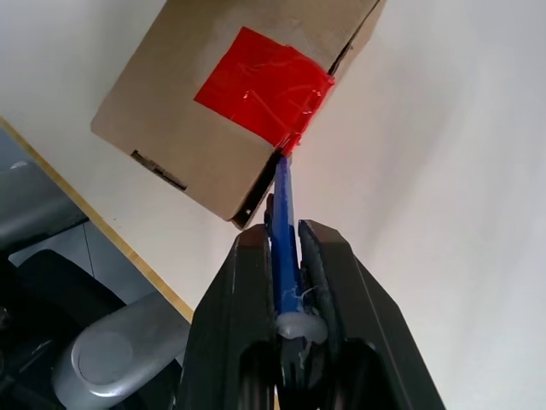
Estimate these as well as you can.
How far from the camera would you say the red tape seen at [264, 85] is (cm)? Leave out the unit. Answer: 15.4
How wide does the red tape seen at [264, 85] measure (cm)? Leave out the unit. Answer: 5.0
